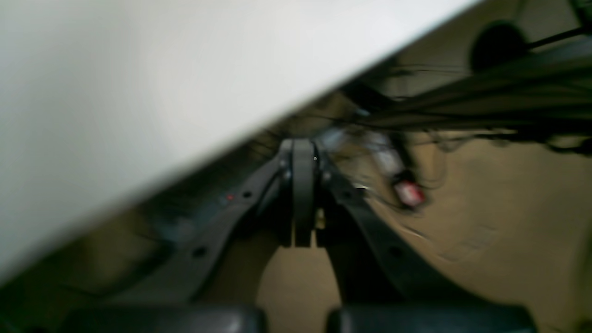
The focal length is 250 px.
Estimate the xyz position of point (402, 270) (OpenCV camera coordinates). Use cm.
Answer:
(2.3, 2.3, 5.8)

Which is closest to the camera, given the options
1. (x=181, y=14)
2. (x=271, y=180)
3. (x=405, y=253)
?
(x=405, y=253)

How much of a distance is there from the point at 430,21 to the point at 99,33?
242 millimetres

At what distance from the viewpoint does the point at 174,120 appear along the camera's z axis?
18.6 cm

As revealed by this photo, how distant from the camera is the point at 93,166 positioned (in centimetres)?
18.9

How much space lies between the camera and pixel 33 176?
0.189m

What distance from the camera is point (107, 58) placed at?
0.180 metres

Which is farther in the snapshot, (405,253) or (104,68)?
(104,68)

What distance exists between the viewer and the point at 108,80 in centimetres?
18.2

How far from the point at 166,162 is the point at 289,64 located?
0.120 meters

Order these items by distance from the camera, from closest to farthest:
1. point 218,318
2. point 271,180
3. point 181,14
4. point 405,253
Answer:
point 218,318 → point 405,253 → point 271,180 → point 181,14

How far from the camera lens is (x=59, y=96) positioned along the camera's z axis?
0.182 m

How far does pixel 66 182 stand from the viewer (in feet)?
0.629

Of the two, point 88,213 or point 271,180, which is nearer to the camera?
point 271,180

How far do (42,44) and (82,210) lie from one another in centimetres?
12.7

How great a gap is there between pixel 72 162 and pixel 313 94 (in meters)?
0.190

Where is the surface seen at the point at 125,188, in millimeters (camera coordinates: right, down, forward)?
(-138, 16, 196)

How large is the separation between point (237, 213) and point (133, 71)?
16.9 centimetres

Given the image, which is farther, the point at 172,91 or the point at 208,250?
the point at 172,91

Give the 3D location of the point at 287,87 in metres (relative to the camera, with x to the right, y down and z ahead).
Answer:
(-0.010, -0.061, 0.189)

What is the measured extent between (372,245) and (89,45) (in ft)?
0.765

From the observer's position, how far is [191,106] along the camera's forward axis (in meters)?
0.185

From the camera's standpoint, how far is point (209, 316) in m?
0.039
